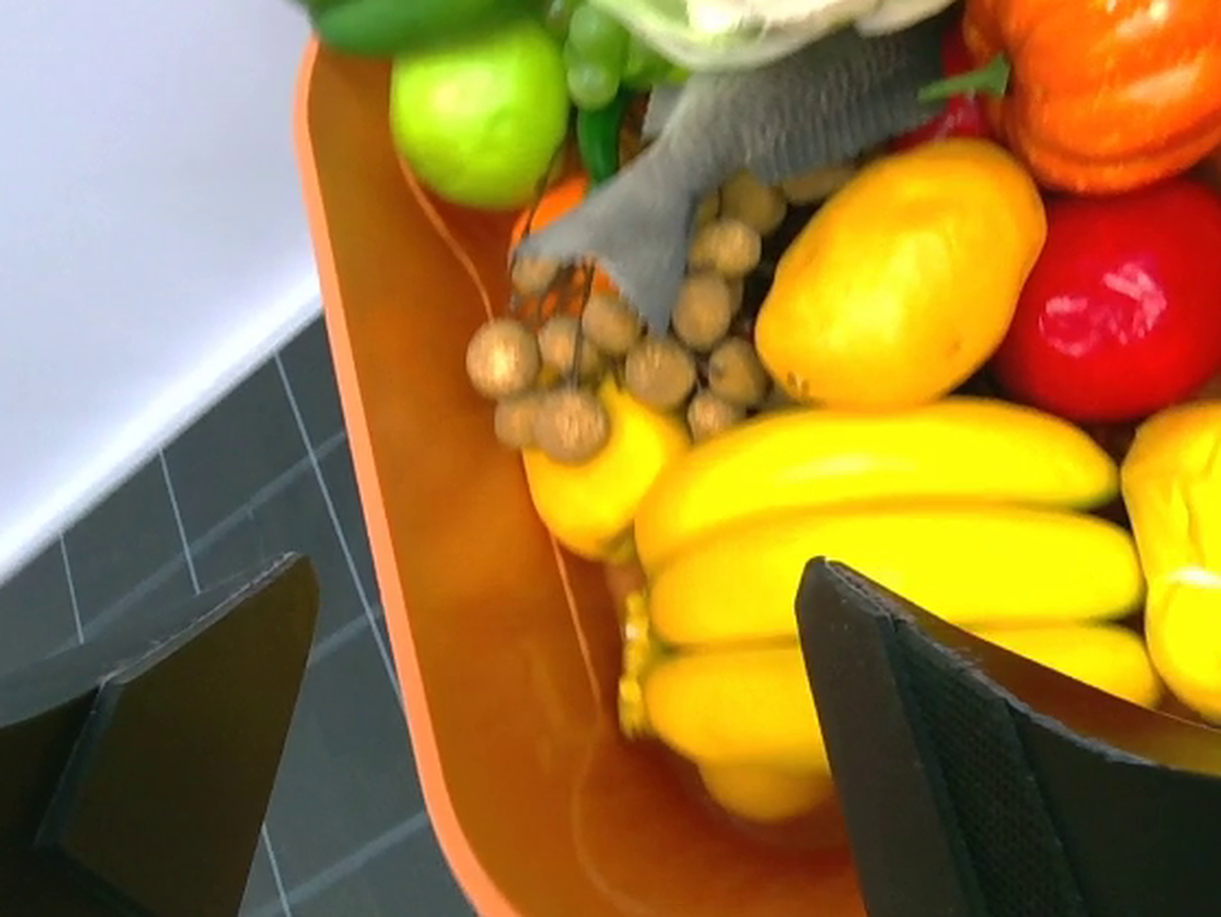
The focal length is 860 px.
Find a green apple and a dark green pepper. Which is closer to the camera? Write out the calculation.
Green apple: pixel (480, 106), depth: about 30.8 cm
Dark green pepper: pixel (373, 7), depth: about 28.0 cm
Depths: 28.0 < 30.8
Closer: dark green pepper
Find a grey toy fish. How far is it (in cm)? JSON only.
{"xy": [819, 106], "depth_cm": 25.2}
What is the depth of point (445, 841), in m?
0.226
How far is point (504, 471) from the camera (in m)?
0.336
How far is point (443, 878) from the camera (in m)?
0.406
